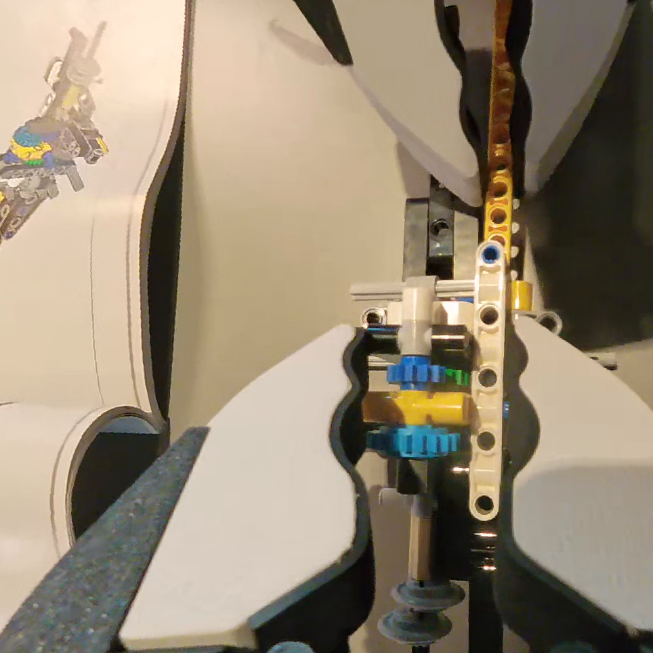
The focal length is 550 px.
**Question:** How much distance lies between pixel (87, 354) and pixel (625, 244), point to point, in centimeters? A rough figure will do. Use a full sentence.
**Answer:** The estimated distance from pixel (625, 244) to pixel (87, 354) is 19 cm.

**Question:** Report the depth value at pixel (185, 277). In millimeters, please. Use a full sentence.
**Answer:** The camera is separated from pixel (185, 277) by 222 mm.

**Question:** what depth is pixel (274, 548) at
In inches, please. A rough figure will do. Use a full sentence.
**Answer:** The range from the camera to pixel (274, 548) is 3 in.

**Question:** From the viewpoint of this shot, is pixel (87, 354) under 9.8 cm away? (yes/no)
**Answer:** No.

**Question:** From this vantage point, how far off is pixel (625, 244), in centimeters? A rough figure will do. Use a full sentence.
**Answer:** Looking through the camera, pixel (625, 244) is about 16 cm away.

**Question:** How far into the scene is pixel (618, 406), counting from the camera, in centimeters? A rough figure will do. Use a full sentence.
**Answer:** Pixel (618, 406) appears at a camera distance of 9 cm.

